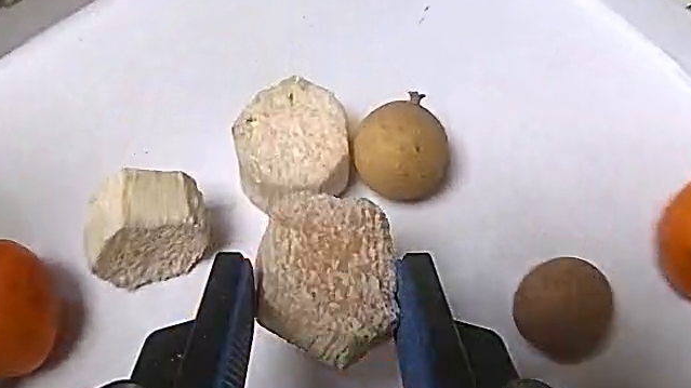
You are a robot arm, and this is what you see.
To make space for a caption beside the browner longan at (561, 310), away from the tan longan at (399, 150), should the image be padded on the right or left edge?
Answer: right
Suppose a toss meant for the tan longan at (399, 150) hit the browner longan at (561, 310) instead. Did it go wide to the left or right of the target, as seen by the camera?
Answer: right
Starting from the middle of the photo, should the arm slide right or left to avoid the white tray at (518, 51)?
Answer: left
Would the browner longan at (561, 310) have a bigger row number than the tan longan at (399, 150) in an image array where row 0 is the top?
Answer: yes
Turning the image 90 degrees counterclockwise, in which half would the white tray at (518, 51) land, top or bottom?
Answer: top
